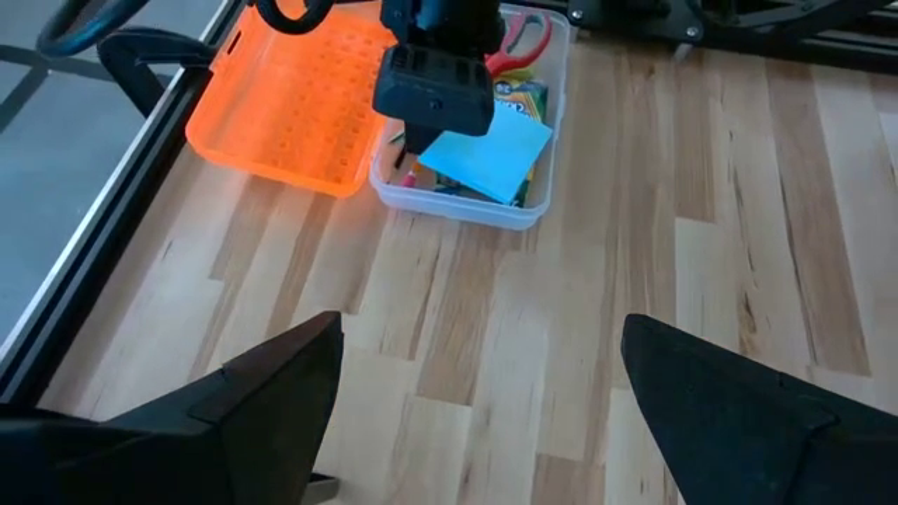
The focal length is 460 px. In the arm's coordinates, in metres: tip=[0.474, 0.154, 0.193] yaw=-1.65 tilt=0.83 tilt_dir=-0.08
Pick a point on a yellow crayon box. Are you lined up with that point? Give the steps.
Yellow crayon box: pixel (522, 98)
Spot straight below the gripper: (469, 436)
Offset right in the image ≈ 0.047 m
Offset up in the image ≈ 0.260 m
Image right, in the arm's axes = (cos(yaw), sin(yaw)) = (cos(-1.65), sin(-1.65)) = (-0.079, -0.997)
Image up, in the arm's axes = (-sin(yaw), cos(yaw)) = (0.997, -0.079)
Move = offset right · image right + offset up · image up = 0.047 · (-0.079, -0.997) + 0.260 · (0.997, -0.079) = (0.256, -0.067) m
Goal = tip + move = (0.474, 0.154) + (0.256, -0.067) = (0.730, 0.087) m
Distance to move = √(0.256² + (-0.067)²) = 0.265 m
Lined up (within 0.02 m)? 0.265 ≥ 0.02, so no
